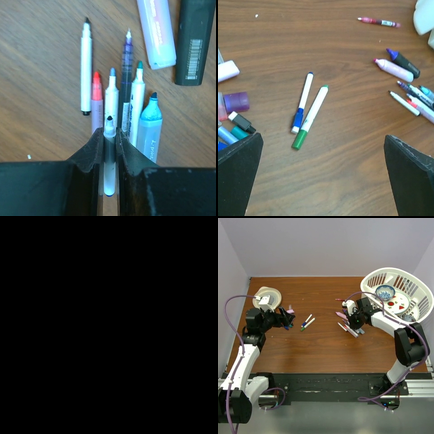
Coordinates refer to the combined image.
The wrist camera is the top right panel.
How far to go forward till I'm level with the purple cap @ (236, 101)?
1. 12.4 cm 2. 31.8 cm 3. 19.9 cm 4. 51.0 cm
1
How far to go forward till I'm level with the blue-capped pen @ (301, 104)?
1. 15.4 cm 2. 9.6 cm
1
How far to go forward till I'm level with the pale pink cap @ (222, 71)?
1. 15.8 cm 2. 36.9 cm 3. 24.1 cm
1
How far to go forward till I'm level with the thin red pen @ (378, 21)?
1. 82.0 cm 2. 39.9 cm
2
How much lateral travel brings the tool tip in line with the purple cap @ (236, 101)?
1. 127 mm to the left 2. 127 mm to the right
1
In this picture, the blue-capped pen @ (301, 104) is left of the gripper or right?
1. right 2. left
2
